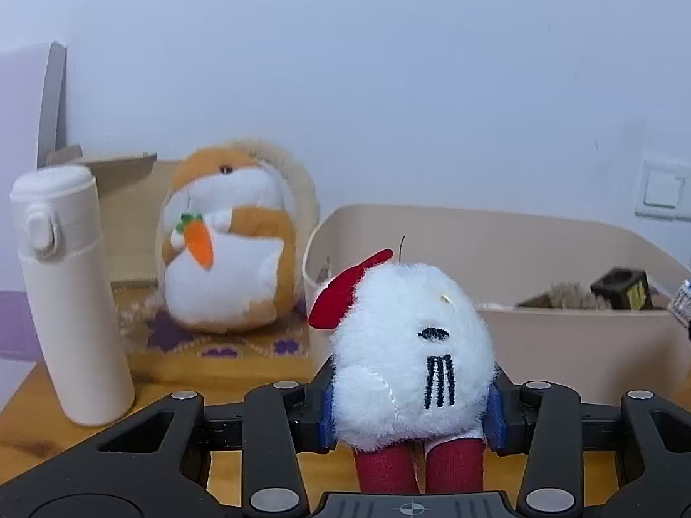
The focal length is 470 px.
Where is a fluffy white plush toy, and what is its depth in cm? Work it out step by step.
Location: (414, 349)
Edge pixels: (332, 394), (494, 357)
Span in the image = √((494 - 332)² + (394 - 357)²) = 166 px
True span ≈ 4.5 cm
Distance from the camera = focal length · true span / span in the image = 470 · 4.5 / 166 = 12.7 cm
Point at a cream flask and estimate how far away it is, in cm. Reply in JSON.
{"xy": [69, 293], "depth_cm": 23.6}
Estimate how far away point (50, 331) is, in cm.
23.7
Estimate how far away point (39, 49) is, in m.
0.38
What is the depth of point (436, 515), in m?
0.06
